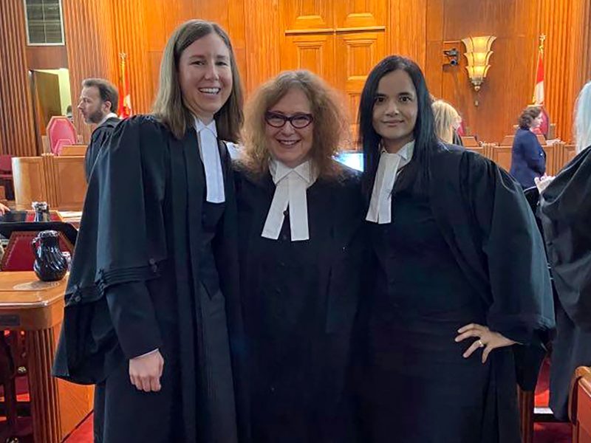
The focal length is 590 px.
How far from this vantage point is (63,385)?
2.92 meters

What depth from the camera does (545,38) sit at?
405 inches

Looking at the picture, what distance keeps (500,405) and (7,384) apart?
7.75ft

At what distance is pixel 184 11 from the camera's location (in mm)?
11203

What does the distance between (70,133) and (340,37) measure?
5194 mm

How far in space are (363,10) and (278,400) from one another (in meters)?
10.0

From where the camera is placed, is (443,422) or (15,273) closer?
(443,422)

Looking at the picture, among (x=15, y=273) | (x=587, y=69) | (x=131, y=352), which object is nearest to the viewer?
(x=131, y=352)

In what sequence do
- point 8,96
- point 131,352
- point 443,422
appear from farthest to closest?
point 8,96 > point 443,422 > point 131,352

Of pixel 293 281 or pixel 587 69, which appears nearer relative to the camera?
pixel 293 281

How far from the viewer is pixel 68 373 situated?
1.78 m

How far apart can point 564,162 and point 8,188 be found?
9.68 m

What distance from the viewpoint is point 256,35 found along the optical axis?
1095 centimetres

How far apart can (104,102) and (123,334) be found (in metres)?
3.94

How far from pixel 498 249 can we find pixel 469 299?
0.66 feet

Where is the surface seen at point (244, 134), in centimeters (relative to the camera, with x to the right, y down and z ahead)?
(-18, -31, 209)

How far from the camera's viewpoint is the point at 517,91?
1062 cm

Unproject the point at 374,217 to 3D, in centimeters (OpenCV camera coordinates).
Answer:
(26, -1, 194)

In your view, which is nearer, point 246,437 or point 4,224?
point 246,437

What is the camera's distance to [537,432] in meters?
3.10

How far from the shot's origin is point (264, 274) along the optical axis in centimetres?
204

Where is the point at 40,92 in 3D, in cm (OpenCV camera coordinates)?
(-506, -256, 1174)

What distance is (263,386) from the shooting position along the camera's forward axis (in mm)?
2121
